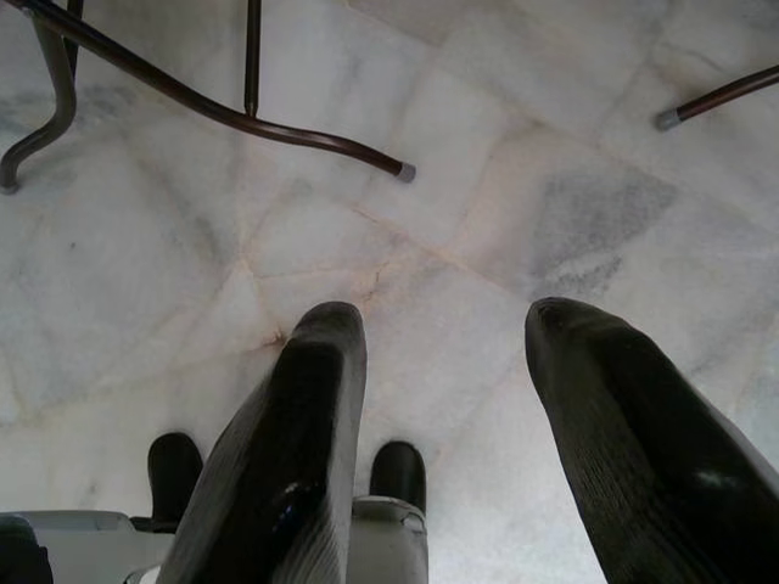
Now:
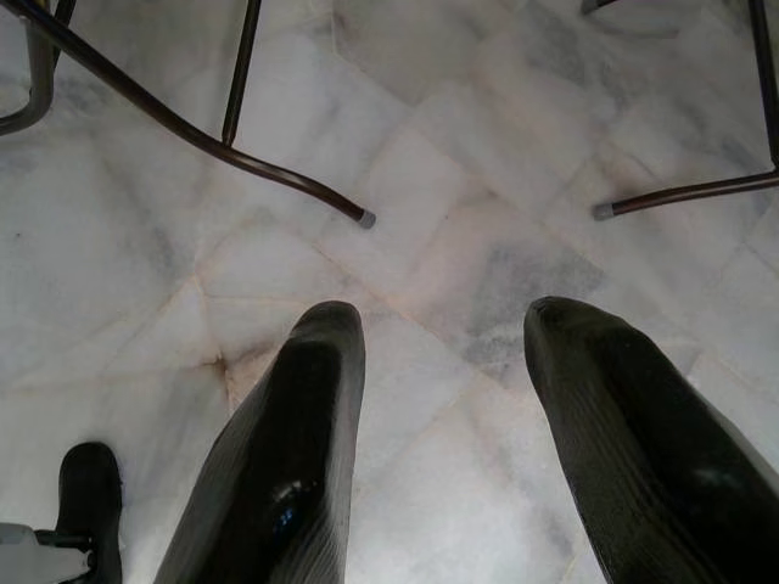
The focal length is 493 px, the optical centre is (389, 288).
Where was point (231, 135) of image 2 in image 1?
[254, 105]
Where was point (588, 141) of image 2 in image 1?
[638, 46]
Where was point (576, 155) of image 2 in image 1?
[626, 64]
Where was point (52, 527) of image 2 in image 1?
[149, 514]
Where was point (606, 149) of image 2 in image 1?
[661, 50]
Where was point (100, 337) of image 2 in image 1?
[162, 332]
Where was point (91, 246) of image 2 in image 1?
[140, 245]
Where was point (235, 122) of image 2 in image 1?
[255, 89]
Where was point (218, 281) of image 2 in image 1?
[266, 260]
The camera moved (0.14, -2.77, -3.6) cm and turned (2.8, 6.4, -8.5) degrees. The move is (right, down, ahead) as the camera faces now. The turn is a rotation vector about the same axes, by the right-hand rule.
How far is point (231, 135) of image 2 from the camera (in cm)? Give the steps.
In image 1: (254, 105)
Lens distortion: small
With the camera's turn undone = (254, 105) rotated by (-2.8, -6.4, 8.5) degrees = (224, 104)
Disparity in y = 104 - 135 = -31 px
Pixels from centre = 104 - 288 = -184 px
Depth = (focal length * move down - pixels from centre * move ahead) / disparity = (493 * (-2.77) - (-184) * (-3.6)) / (-31) = (-1365.61 - 662.4) / (-31) = -2028.01 / (-31) = 65.4 cm
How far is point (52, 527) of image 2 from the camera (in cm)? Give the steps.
In image 1: (149, 514)
Lens distortion: small
With the camera's turn undone = (149, 514) rotated by (-2.8, -6.4, 8.5) degrees = (33, 515)
Disparity in x = 33 - 52 = -19 px
Pixels from centre = 33 - 389 = -356 px
Depth = (focal length * move right - pixels from centre * move ahead) / disparity = (493 * 0.14 - (-356) * (-3.6)) / (-19) = (69.02 - 1281.6) / (-19) = -1212.58 / (-19) = 63.8 cm
